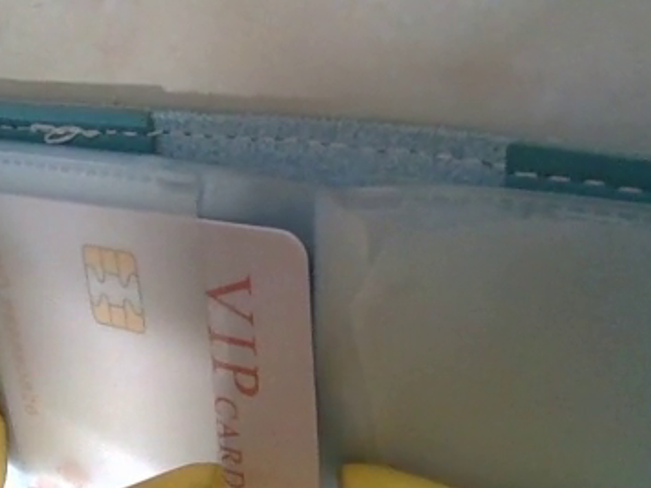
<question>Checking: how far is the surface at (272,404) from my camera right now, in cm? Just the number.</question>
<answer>8.8</answer>
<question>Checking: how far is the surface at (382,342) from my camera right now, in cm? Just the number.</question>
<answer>8.2</answer>
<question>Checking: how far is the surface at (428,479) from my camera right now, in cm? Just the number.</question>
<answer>8.8</answer>
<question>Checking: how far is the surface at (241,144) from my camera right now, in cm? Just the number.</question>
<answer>8.3</answer>
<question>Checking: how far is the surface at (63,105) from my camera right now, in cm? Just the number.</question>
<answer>9.3</answer>
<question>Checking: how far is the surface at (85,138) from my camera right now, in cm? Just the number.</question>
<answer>9.1</answer>
